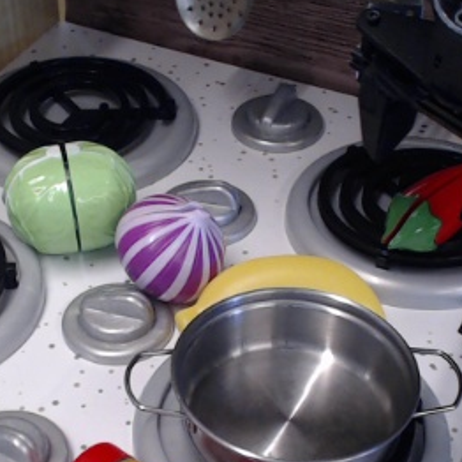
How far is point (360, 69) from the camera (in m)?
0.46
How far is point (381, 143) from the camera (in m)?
0.48
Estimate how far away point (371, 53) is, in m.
0.45
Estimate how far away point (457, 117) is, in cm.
43.9
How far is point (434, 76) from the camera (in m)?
0.42
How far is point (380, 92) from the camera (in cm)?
44.6
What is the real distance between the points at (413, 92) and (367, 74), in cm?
2.1
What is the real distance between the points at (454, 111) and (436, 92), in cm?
2.0
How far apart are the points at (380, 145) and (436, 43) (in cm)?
7.9
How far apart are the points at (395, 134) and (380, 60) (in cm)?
5.0
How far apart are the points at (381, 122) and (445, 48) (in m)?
0.06
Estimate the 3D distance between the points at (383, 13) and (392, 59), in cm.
1.9
